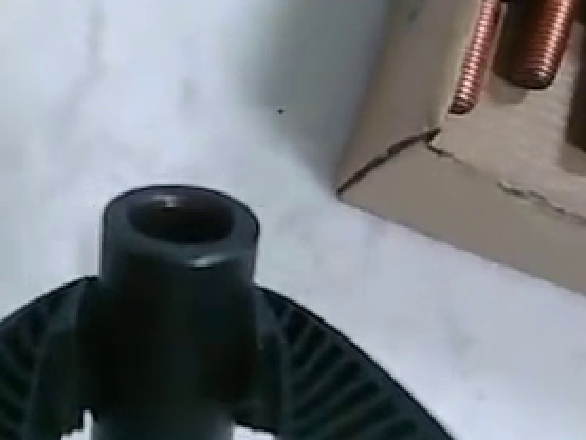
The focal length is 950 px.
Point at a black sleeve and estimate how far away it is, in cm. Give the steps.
Position in the image: (174, 364)
Edge pixels: (90, 332), (258, 355)
Size in pixels = √((258 − 90)² + (355 − 332)²) = 170 px
True size ≈ 2.2 cm
Distance = focal length × true size ÷ size in pixels = 950 × 2.2 ÷ 170 = 12.3 cm
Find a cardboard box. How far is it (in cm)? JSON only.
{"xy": [441, 5], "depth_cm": 18.2}
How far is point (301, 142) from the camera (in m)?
0.21
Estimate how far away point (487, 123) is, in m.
0.22
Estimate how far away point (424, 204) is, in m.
0.19
